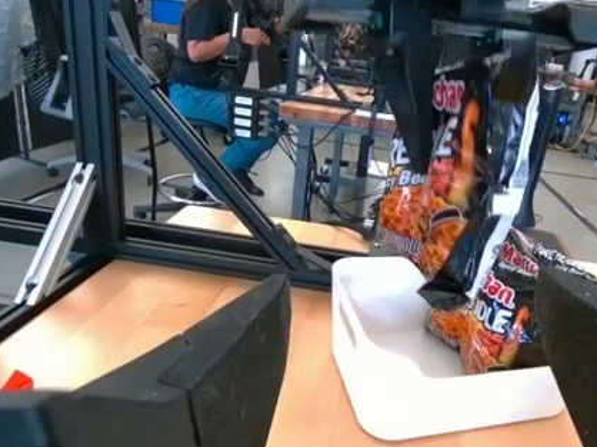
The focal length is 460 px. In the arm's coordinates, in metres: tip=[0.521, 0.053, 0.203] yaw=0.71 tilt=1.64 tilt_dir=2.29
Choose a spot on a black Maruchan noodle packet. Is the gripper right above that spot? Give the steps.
Black Maruchan noodle packet: at (473, 166)
Spot straight below the gripper: below the image
Gap right in the image ≈ 0.047 m
Gap up in the image ≈ 0.145 m
Image right, in the arm's axes = (cos(yaw), sin(yaw)) = (cos(0.71), sin(0.71)) = (0.758, 0.652)
Image up, in the arm's axes = (-sin(yaw), cos(yaw)) = (-0.652, 0.758)
Move = gap right × image right + gap up × image up = 0.047 × (0.758, 0.652) + 0.145 × (-0.652, 0.758) = (-0.059, 0.141) m
Target = tip + move = (0.521, 0.053) + (-0.059, 0.141) = (0.462, 0.194) m
Distance to move = √((-0.059)² + 0.141²) = 0.153 m
Lined up (within 0.02 m)? 0.153 ≥ 0.02, so no
